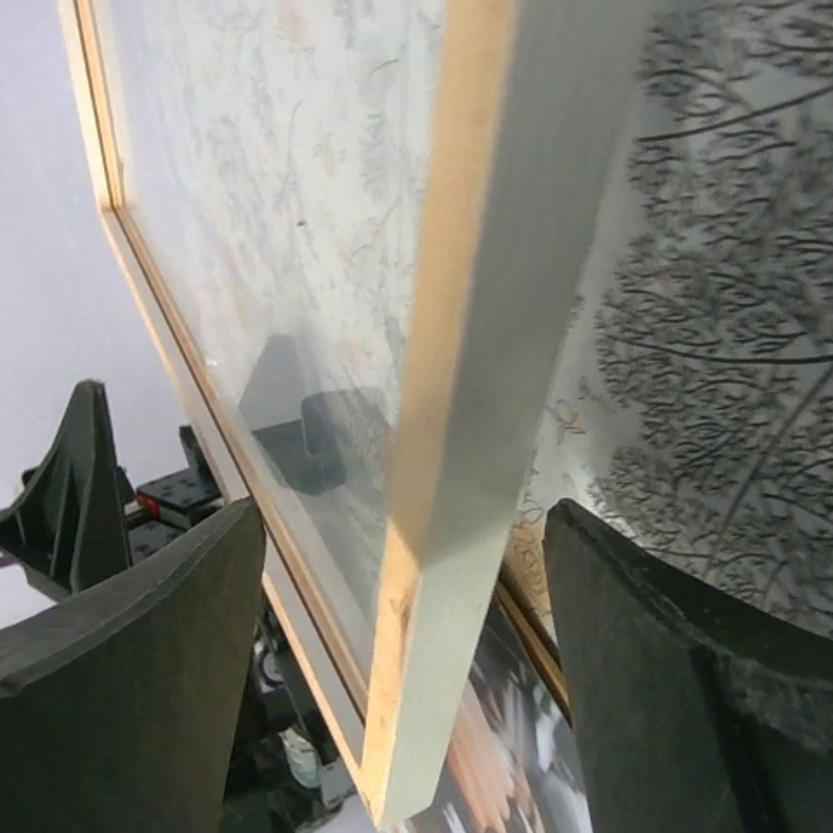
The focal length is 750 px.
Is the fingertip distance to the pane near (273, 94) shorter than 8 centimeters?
no

